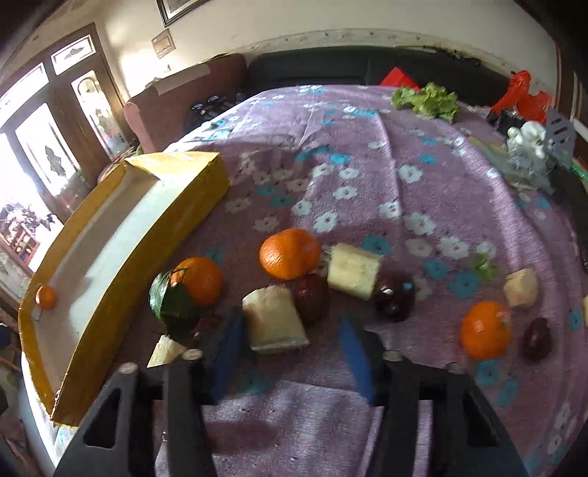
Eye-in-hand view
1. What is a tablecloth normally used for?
It is used to cover and protect or decorate a table.
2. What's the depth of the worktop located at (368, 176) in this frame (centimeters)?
19.5
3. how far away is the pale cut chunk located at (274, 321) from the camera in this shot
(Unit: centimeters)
10.9
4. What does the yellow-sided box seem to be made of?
It seems to be made of cardboard.
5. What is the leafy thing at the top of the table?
It looks like a bunch of green lettuce or similar leafy greens.
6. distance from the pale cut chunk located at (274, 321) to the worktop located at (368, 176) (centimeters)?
15.9
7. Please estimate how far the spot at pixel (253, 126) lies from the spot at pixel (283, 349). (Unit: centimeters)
35.3
